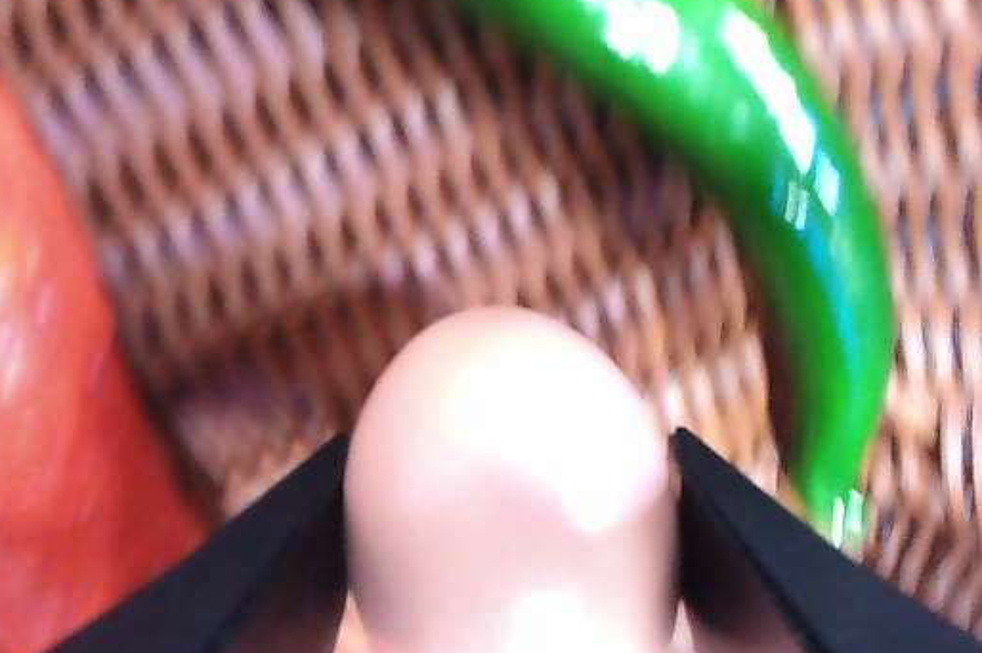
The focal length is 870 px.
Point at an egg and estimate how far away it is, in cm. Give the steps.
Pixel: (511, 505)
Endpoints: (346, 505), (673, 505)
Apparent span = 673 − 346 = 327 px
Real span ≈ 3.7 cm
Distance from the camera = focal length × real span ÷ apparent span = 870 × 3.7 ÷ 327 = 9.8 cm
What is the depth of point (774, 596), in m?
0.083
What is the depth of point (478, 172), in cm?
13.3
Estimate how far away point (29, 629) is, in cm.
10.6
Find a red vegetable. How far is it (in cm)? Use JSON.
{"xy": [44, 505], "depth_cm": 10.2}
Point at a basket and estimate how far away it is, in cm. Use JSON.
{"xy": [316, 161], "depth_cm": 12.8}
